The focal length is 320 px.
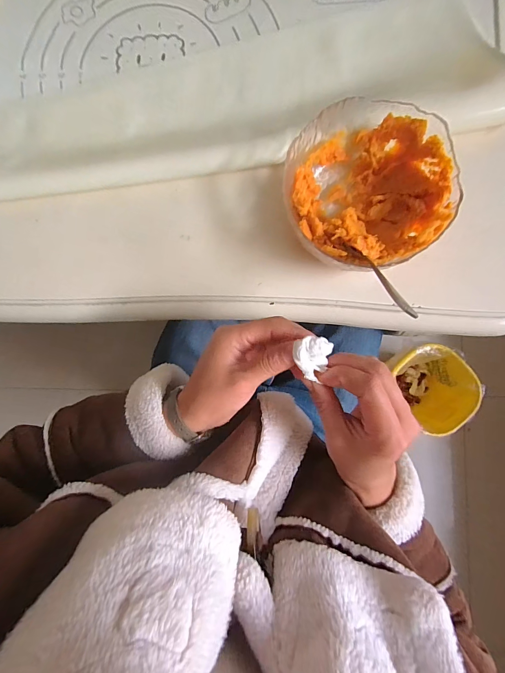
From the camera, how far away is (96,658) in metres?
0.13

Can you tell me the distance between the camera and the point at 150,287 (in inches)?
14.13

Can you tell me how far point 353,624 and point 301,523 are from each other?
0.07m

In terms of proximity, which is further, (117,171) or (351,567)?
(117,171)

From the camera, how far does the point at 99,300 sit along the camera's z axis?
1.194ft

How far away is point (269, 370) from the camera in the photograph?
24.6 centimetres

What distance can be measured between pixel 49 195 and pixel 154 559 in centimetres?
38.3

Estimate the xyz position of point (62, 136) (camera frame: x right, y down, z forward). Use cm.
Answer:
(-22.2, -23.4, 36.8)

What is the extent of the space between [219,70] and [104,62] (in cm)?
13.9

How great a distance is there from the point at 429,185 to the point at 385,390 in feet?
0.70

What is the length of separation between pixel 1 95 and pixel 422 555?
68.2 centimetres

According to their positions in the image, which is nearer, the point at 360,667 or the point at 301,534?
the point at 360,667

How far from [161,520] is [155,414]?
9.0cm

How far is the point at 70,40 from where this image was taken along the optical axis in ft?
1.24

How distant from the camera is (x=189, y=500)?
0.20 metres

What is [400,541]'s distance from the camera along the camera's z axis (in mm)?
276

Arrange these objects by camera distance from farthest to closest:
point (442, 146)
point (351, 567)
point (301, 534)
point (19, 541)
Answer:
point (442, 146) > point (301, 534) > point (351, 567) > point (19, 541)

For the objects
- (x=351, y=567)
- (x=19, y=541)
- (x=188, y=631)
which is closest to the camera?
(x=188, y=631)

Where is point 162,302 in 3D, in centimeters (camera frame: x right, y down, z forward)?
(-10.3, -3.9, 35.9)

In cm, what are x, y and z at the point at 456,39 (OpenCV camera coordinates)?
(22.2, -32.4, 34.3)

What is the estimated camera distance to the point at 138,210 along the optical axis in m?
0.36

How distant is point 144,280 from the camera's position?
35.9 cm

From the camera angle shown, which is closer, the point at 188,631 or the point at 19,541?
the point at 188,631
